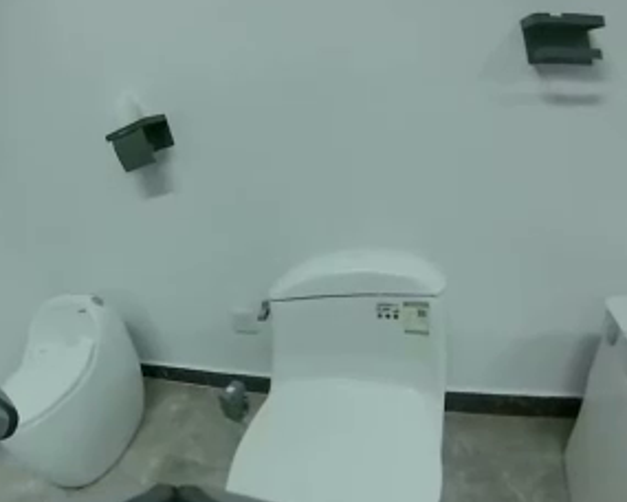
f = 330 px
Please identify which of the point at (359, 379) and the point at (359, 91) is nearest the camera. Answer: The point at (359, 379)
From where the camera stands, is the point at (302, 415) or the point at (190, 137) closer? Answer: The point at (302, 415)
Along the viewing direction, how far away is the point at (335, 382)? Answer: 726 millimetres
